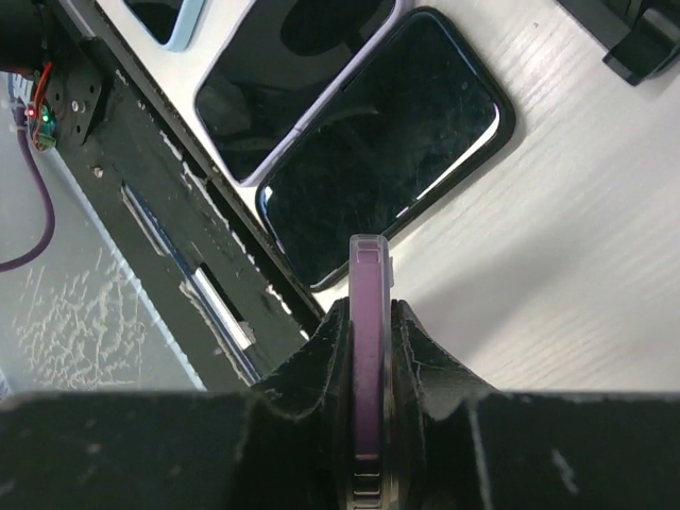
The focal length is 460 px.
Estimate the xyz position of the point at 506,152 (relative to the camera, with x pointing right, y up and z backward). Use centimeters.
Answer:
(7.3, 4.5, -19.7)

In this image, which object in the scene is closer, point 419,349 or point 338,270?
point 419,349

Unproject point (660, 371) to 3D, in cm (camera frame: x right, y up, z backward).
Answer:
(12.9, -4.7, -17.3)

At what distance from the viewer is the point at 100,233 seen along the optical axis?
1.356ft

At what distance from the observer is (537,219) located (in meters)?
0.19

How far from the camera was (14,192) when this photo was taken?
50.6 centimetres

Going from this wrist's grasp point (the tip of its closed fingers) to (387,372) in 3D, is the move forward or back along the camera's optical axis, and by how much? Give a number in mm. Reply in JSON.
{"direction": "back", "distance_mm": 40}

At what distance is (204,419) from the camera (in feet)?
0.11

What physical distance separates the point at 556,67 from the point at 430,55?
5.4cm

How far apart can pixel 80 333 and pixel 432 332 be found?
38.3 cm

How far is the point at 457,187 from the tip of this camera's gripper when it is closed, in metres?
0.09

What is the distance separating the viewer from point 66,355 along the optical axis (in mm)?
495

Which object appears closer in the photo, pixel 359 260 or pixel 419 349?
pixel 419 349

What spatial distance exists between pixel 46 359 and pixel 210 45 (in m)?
0.41

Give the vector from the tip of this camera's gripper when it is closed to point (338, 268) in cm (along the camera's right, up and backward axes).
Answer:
(-1.2, 1.0, -10.3)

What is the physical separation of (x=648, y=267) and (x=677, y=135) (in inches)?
1.99

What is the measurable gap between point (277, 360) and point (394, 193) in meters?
0.15

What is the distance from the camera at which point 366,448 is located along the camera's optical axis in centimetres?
10.0

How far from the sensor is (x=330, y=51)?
233 mm

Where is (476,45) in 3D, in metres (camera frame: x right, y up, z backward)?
(0.060, 0.092, -0.197)

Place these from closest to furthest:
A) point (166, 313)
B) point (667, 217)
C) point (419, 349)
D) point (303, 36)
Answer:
point (419, 349) → point (667, 217) → point (303, 36) → point (166, 313)

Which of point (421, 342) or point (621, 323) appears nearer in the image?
point (421, 342)

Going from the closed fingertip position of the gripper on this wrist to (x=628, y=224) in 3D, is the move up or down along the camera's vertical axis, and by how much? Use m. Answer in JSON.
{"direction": "up", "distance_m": 0.029}

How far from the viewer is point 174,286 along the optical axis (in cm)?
36.0

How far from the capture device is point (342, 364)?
91 mm

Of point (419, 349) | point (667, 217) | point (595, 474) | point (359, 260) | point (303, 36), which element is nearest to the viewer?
point (595, 474)

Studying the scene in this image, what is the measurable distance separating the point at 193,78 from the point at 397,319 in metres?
0.26
